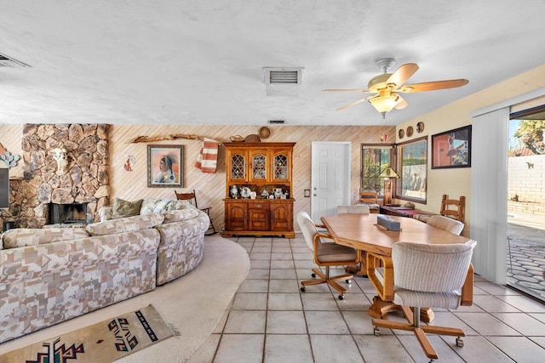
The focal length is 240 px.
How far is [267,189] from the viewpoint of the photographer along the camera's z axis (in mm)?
5438

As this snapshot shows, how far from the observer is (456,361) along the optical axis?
1.68m

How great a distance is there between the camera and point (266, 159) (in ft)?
16.7

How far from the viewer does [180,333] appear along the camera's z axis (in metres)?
1.96

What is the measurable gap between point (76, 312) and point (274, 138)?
4.31 meters

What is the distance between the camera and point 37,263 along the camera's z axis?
196cm

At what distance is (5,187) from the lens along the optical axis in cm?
440

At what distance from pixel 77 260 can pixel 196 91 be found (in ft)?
7.69

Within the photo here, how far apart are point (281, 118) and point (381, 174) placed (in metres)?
2.26

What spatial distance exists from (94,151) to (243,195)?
3.48 meters

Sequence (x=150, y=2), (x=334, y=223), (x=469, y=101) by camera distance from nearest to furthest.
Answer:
(x=150, y=2), (x=334, y=223), (x=469, y=101)

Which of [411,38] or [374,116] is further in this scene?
[374,116]

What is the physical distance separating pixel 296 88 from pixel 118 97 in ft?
8.57

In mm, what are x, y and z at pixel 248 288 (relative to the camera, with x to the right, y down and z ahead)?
(-279, 1233, 2740)

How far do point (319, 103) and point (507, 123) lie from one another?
2.29 metres

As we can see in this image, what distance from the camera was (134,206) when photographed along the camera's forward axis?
15.0 ft

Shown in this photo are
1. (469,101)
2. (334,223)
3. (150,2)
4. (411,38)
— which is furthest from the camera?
(469,101)

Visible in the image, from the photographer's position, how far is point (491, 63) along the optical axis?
93.4 inches

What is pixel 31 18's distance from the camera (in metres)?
1.74

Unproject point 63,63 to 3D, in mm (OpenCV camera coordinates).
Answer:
(-2133, -1208, 2434)

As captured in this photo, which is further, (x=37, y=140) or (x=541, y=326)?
(x=37, y=140)

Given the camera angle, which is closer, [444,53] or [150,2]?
[150,2]

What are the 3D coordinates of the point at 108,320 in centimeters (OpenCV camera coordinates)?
(-146, 124, 213)
